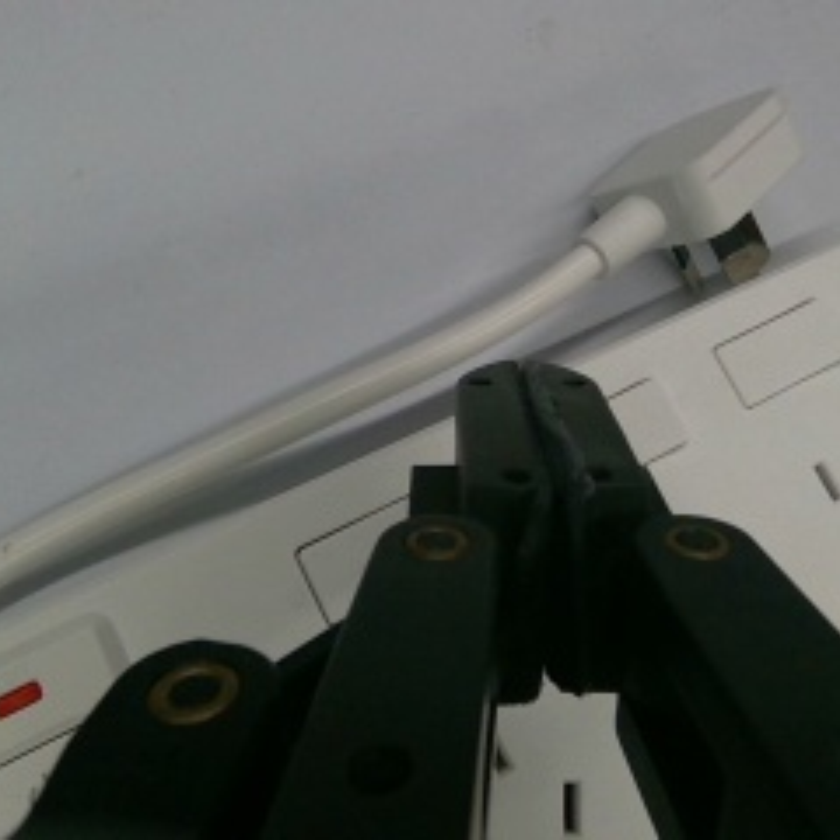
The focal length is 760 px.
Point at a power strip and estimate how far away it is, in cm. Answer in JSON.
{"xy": [827, 425], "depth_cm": 14.9}
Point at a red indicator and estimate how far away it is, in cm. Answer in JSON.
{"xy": [22, 694], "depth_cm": 10.7}
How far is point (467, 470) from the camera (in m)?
0.083
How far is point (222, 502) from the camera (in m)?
0.147
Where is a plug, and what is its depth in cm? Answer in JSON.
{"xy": [712, 162], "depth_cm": 14.9}
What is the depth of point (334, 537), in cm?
12.4
